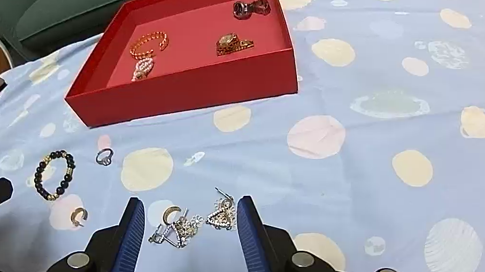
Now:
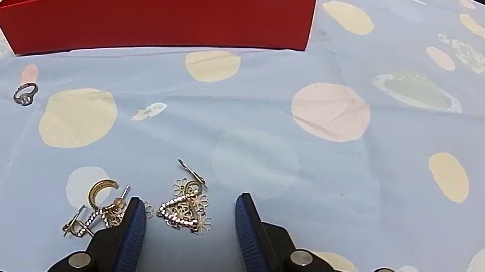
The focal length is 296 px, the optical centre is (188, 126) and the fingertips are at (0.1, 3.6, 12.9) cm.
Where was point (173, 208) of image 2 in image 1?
[215, 217]
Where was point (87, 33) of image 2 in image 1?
[141, 107]
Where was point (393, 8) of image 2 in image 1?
[375, 29]
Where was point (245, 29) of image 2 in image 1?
[251, 89]
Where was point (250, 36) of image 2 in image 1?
[255, 91]
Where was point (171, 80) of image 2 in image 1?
[205, 135]
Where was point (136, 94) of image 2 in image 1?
[184, 148]
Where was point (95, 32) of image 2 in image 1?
[146, 106]
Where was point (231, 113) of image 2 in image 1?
[247, 151]
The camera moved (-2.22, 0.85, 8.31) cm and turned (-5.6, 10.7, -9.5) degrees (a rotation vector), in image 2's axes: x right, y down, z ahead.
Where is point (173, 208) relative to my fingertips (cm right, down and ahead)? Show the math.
Same point in image 1: (215, 217)
Lens distortion: small
With the camera's turn undone = (215, 217) rotated by (5.6, -10.7, 9.5) degrees = (147, 185)
Disparity in x = 147 - 173 = -26 px
Pixels from centre = 147 - 188 = -41 px
Depth = (focal length * move right - pixels from centre * move ahead) / disparity = (296 * (-2.22) - (-41) * 8.31) / (-26) = (-657.12 - (-340.71)) / (-26) = -316.41 / (-26) = 12.2 cm
Right of the camera = (x - centre x) * depth / focal length = (173 - 188) * 12.2 / 296 = -0.6 cm
Down from the camera = (y - centre y) * depth / focal length = (208 - 126) * 12.2 / 296 = 3.4 cm
Offset = (right, down, depth) - fingertips = (-0.6, 3.4, 12.2) - (0.1, 3.6, 12.9) = (-0.7, -0.2, -0.7) cm
Is that point where the fingertips would close? yes
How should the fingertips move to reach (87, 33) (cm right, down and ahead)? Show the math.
Same point in image 1: (141, 107)
Lens distortion: too large to triangulate
Depth by eye: about 19.9 cm
Right of the camera: about -7.3 cm
Down from the camera: about -6.8 cm
Offset = (right, down, depth) - fingertips = (-7.3, -6.8, 19.9) - (0.1, 3.6, 12.9) = (-7.4, -10.4, 7.0) cm
Is that point where the fingertips would close? no
